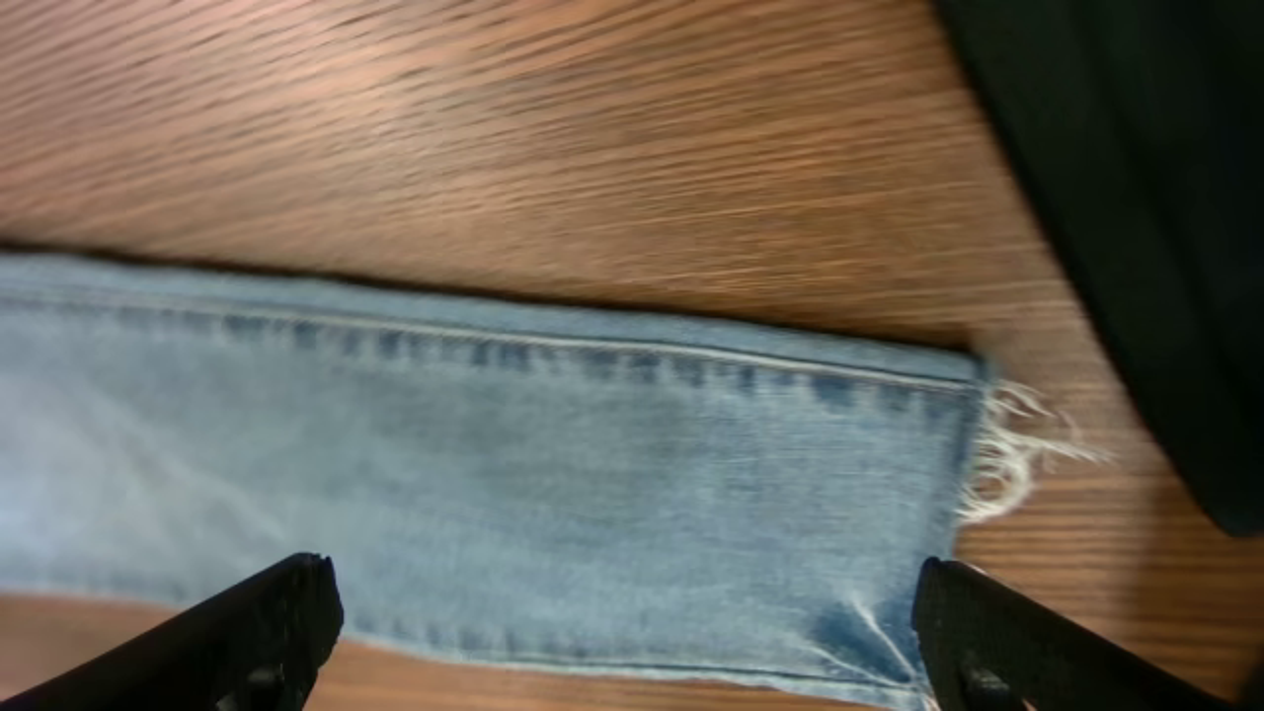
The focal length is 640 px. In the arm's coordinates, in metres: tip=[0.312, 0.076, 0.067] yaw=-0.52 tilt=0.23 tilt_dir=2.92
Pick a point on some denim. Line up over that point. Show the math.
Denim: pixel (607, 492)
Where the gripper would land: (696, 347)
Offset right in the picture ~ -0.024 m
Offset up in the picture ~ -0.053 m
Picture right, in the arm's axes = (cos(yaw), sin(yaw)) = (cos(-0.52), sin(-0.52)) = (0.868, -0.497)
Picture up, in the arm's axes = (-sin(yaw), cos(yaw)) = (0.497, 0.868)
Move = offset right * picture right + offset up * picture up = -0.024 * (0.868, -0.497) + (-0.053) * (0.497, 0.868) = (-0.047, -0.034) m
Goal = tip + move = (0.312, 0.076) + (-0.047, -0.034) = (0.265, 0.042) m
Distance to move = sqrt((-0.047)**2 + (-0.034)**2) = 0.058 m
Lined up to begin with (within 0.02 m)? 0.058 >= 0.02, so no
